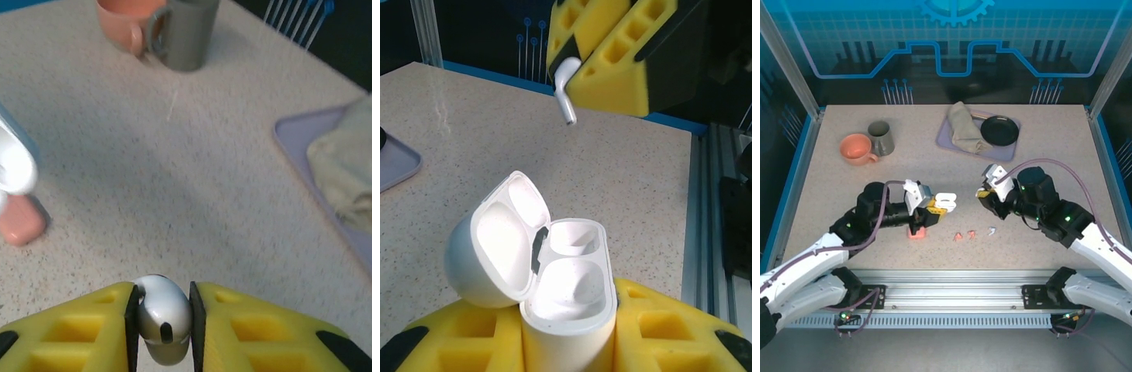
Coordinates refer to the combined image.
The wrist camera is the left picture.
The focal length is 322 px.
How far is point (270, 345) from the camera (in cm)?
5.7
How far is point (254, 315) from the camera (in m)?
0.07
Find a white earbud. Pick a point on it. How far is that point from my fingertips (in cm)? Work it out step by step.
Where the fingertips would meet: at (163, 297), depth ≈ 9.3 cm
White earbud: at (162, 313), depth ≈ 7.9 cm
Forward = object depth − fingertip depth = 7.9 − 9.3 = -1.4 cm
Right of the fingertips ≈ -0.1 cm
Down from the fingertips ≈ -0.1 cm
Total distance = √(forward² + right² + down²) = √((-1.4)² + (-0.1)² + (-0.1)²) = 1.4 cm
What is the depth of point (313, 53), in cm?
60.8
